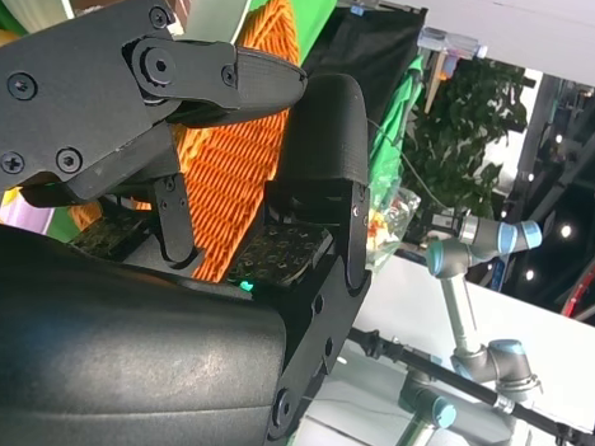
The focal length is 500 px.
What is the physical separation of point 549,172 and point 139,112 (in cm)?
579.3

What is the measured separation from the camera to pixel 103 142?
106 millimetres

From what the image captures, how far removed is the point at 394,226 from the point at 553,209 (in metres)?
4.778

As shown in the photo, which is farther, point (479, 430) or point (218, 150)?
point (479, 430)

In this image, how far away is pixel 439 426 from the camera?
140.2 cm

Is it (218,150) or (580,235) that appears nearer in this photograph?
(218,150)

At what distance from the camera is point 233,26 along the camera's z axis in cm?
36.0

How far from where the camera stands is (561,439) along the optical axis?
0.866 m

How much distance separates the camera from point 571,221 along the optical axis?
204.24 inches

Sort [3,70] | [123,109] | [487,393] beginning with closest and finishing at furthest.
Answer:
[3,70]
[123,109]
[487,393]

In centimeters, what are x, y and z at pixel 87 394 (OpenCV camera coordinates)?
(-2.9, 2.3, 6.8)

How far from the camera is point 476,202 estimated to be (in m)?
4.202

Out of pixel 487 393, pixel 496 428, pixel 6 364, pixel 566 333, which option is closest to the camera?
pixel 6 364

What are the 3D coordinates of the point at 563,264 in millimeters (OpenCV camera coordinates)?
(2809, 441, 5206)

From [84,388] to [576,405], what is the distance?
2152 millimetres

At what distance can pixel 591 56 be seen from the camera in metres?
2.601

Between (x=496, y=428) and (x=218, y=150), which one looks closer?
(x=218, y=150)

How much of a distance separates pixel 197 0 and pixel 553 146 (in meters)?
5.559

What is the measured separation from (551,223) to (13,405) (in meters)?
5.838

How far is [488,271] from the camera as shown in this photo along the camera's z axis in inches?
205.55

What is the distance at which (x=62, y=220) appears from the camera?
1.229ft

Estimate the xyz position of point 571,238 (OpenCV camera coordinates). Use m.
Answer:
(2.888, 0.159, 5.191)

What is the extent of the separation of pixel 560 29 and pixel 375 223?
2.128 metres
